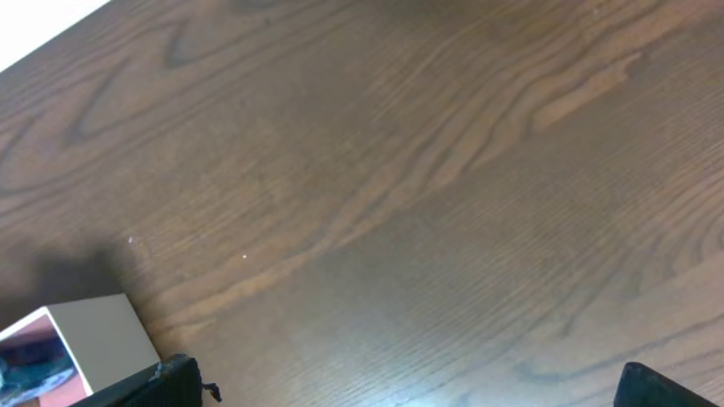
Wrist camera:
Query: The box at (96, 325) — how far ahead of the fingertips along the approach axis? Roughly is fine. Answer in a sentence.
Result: Moving straight along its axis, the tool tip reaches the level of the box after 241 millimetres.
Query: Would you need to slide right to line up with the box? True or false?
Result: false
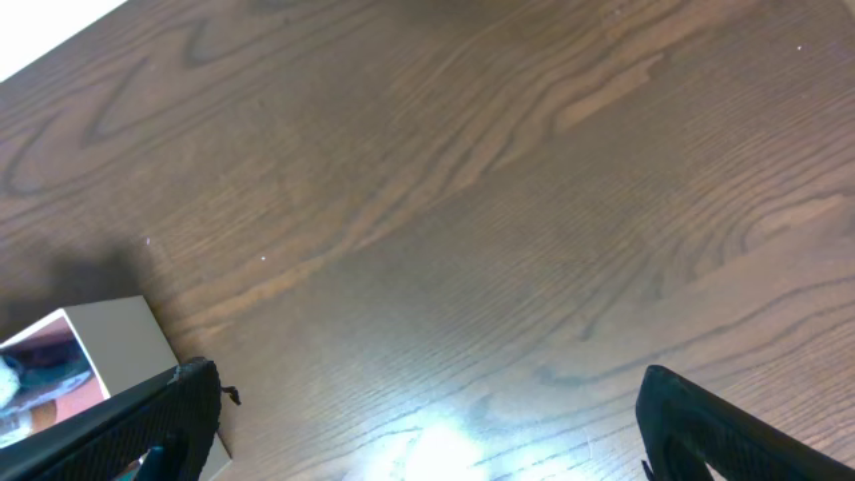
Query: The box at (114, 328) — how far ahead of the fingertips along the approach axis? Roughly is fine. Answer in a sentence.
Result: Moving straight along its axis, the tool tip reaches the level of the box at (114, 328) after 241 millimetres.
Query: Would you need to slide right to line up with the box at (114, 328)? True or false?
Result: false
